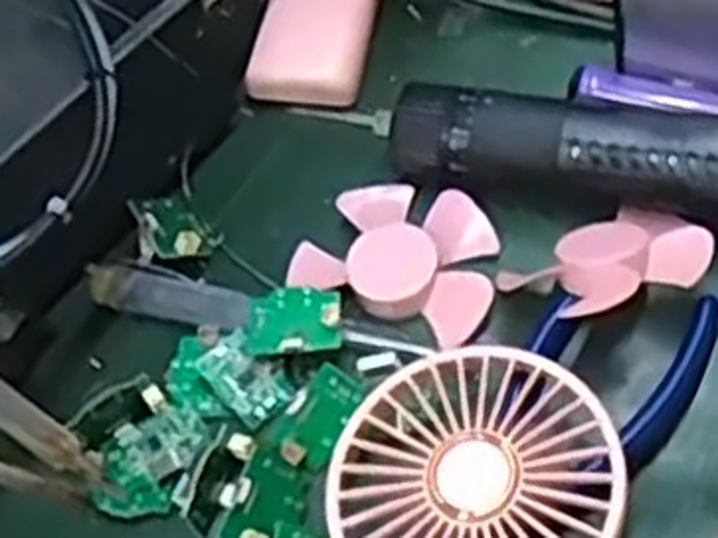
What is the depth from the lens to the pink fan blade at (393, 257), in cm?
42.4
